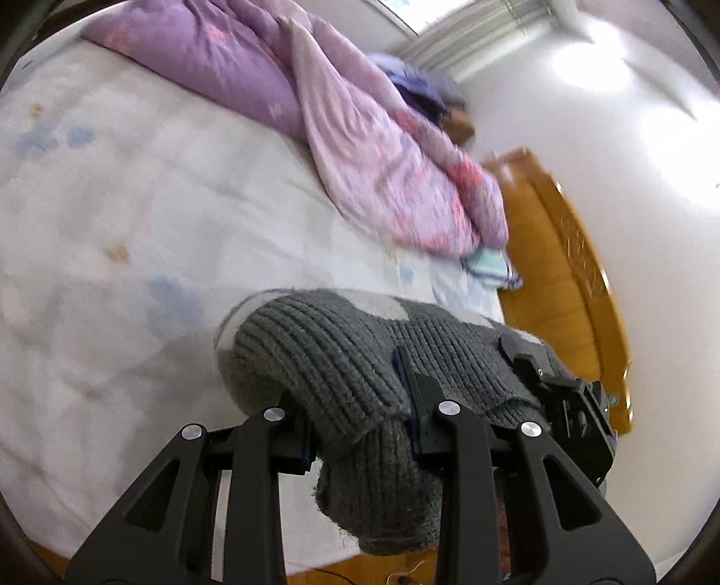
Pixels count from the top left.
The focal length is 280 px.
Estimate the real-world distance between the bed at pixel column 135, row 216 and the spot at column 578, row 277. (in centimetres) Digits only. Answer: 160.6
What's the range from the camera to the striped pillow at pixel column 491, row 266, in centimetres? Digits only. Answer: 115.9
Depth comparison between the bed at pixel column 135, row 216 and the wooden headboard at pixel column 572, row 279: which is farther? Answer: wooden headboard
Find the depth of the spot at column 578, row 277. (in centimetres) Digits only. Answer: 106.5
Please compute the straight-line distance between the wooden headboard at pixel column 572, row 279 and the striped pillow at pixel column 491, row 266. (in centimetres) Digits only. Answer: 47.5
